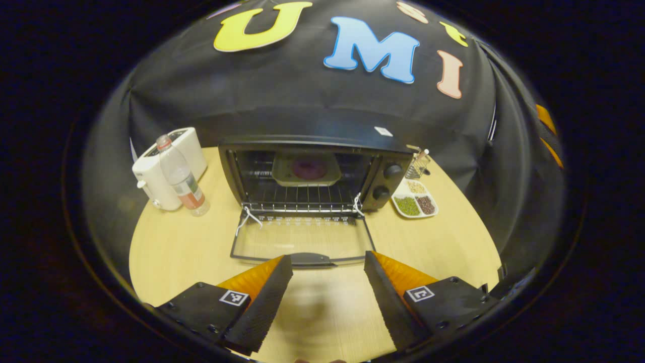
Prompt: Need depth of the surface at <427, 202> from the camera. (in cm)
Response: Looks like 40.8 cm.

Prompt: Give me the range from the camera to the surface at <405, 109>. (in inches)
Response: I'd say 20.1 in.

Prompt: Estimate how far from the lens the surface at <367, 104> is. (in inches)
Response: 19.5 in, roughly.

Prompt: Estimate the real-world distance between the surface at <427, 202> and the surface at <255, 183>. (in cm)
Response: Straight line: 48.6 cm.

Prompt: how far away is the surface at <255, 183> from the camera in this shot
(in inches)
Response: I'd say 14.7 in.

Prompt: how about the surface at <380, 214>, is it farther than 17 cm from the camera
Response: Yep.

